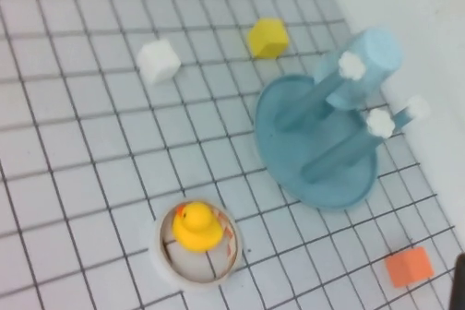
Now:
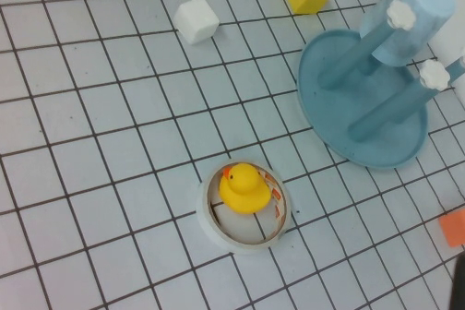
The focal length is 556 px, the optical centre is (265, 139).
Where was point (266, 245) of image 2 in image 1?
[216, 284]
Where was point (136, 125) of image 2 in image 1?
[93, 162]
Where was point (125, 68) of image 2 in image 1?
[85, 106]
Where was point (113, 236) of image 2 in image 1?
[63, 273]
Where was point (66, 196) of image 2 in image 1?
[19, 231]
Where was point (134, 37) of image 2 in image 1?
[96, 75]
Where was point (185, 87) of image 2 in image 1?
[144, 125]
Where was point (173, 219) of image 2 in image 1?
[125, 256]
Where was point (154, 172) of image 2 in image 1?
[108, 209]
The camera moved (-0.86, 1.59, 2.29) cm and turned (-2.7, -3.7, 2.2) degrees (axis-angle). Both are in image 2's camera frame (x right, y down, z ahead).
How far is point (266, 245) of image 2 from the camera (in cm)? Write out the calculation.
Same point in image 1: (216, 284)
Lens distortion: small
Corrected for the turn = (216, 284) rotated by (2.7, 3.7, -2.2) degrees = (257, 257)
Disparity in y = 257 − 245 = 12 px
Pixels from centre = 257 − 139 = 118 px
Depth = (focal length × move down − pixels from centre × move ahead) ÷ disparity = (556 × 1.59 − 118 × 2.29) ÷ 12 = (884.04 − 270.22) ÷ 12 = 613.82 ÷ 12 = 51.2 cm
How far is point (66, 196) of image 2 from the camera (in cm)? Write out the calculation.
Same point in image 1: (19, 231)
Lens distortion: small
Corrected for the turn = (19, 231) rotated by (2.7, 3.7, -2.2) degrees = (65, 211)
Disparity in y = 211 − 196 = 15 px
Pixels from centre = 211 − 139 = 72 px
Depth = (focal length × move down − pixels from centre × move ahead) ÷ disparity = (556 × 1.59 − 72 × 2.29) ÷ 15 = (884.04 − 164.88) ÷ 15 = 719.16 ÷ 15 = 47.9 cm
